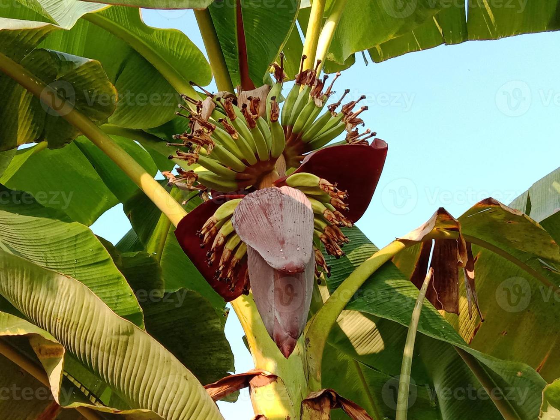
**Question:** closer to camera: the green stem at 337,307 or the red bract at 280,259?
**Answer:** The red bract is closer to the camera.

**Question:** I want to know how far the curled dry leaf at 439,260 is from the camera. (in m)
**Answer:** I'd estimate 1.49 m.

**Question:** How far is the surface at 221,348 from me, looking through this camera (m)?
**Answer:** Its depth is about 1.62 m.

**Question:** How distant is the green stem at 337,307 from the banana fruit cluster at 265,158 (m)?
**Answer:** About 0.25 m apart.

